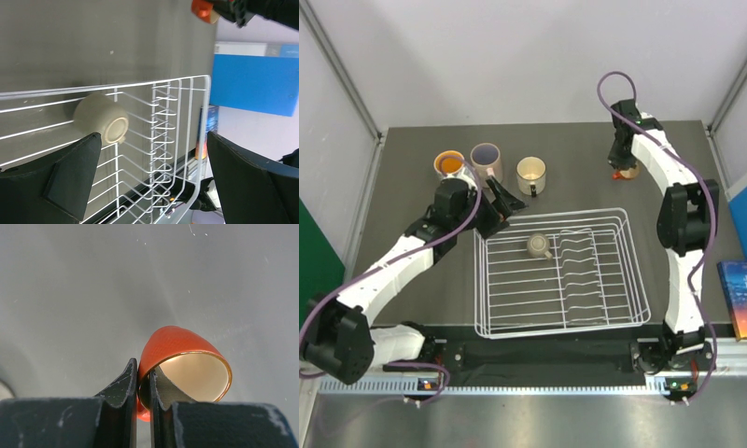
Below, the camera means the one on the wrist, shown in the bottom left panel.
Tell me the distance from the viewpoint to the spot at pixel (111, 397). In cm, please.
About 7cm.
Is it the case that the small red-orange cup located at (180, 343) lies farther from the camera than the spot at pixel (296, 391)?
No.
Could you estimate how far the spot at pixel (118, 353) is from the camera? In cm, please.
About 23cm.
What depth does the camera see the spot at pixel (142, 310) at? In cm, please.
About 21cm.
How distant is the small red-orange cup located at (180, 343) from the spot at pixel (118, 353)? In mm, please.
About 128mm.
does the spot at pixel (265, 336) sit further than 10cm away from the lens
Yes.
